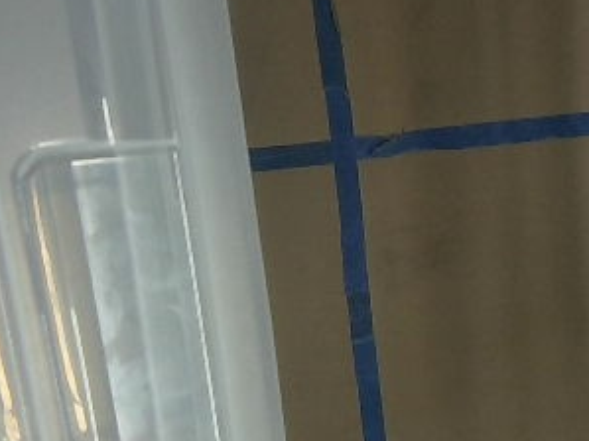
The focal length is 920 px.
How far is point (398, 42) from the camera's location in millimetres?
374

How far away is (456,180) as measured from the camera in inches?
15.11

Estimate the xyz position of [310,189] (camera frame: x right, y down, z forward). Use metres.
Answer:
(0.007, -0.013, 0.389)

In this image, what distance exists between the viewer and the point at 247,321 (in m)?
0.209

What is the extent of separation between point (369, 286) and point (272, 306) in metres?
0.043

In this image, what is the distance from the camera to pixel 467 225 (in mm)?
387

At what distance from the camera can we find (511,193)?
0.383m

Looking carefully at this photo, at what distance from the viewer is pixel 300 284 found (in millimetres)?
398

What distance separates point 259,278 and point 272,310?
192 mm

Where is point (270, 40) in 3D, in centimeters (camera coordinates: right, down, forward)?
(-0.9, -7.3, 37.7)

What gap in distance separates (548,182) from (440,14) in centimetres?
8.3

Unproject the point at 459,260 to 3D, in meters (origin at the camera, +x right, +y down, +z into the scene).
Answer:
(0.071, 0.017, 0.391)

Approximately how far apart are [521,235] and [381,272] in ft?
0.204

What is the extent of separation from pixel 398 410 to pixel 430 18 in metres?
0.171

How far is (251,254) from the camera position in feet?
0.683

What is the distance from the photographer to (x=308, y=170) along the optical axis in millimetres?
387

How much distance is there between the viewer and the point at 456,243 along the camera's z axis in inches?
15.33
